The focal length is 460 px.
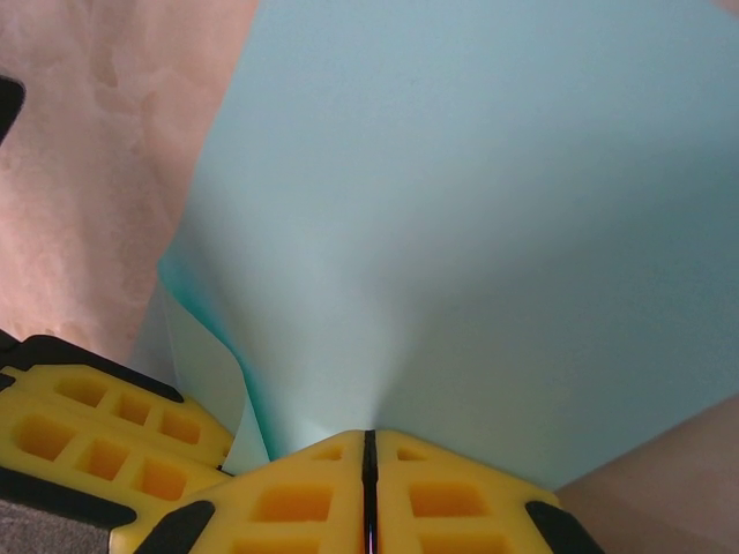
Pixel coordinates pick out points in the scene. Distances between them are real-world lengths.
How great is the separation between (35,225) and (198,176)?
0.11 m

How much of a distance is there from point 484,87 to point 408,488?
0.201ft

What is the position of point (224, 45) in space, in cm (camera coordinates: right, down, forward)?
(-3.1, -5.0, 9.5)

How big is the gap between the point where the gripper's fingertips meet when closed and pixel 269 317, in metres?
0.04

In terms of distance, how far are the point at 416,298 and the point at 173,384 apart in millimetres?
92

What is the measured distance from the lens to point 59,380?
0.10m

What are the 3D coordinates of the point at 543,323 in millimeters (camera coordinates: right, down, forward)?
(26, 6, 69)

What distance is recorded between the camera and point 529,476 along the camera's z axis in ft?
0.25

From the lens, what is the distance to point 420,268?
3.12 inches

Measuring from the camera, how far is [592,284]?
0.07 m

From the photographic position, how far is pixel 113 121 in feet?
0.41

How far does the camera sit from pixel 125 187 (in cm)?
12.9

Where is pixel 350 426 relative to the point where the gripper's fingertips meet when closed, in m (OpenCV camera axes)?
(-0.005, -0.004, 0.004)

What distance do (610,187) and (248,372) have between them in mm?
89

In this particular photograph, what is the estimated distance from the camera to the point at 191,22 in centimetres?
10.0

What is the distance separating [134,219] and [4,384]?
55 mm

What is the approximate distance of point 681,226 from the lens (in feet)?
0.19

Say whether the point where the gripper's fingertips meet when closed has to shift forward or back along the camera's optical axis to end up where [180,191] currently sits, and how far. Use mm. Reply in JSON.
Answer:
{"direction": "forward", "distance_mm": 21}

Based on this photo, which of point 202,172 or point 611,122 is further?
point 202,172

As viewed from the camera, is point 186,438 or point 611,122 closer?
point 611,122

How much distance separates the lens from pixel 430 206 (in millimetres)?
76

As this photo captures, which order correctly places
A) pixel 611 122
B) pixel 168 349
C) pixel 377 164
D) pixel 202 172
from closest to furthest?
pixel 611 122
pixel 377 164
pixel 202 172
pixel 168 349

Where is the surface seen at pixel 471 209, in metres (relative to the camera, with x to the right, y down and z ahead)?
(0.016, -0.011, 0.072)

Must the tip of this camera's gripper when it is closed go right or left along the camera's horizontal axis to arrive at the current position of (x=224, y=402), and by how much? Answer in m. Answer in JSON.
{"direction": "left", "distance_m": 0.039}

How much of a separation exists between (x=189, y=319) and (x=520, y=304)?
0.09 m

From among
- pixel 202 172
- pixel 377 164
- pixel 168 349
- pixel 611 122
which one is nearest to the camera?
pixel 611 122
